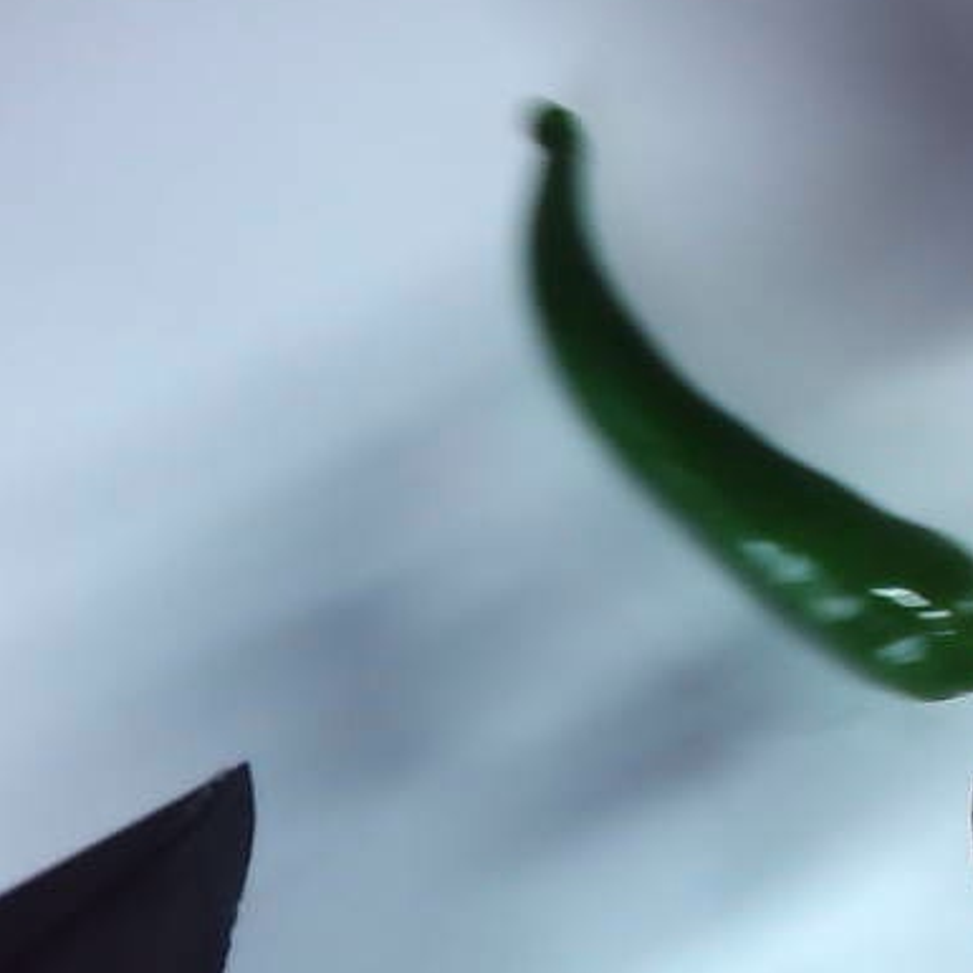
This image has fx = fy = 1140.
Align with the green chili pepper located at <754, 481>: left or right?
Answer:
Right, as far as I can tell.
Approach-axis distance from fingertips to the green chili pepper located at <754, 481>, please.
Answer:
Approximately 10.0 centimeters.
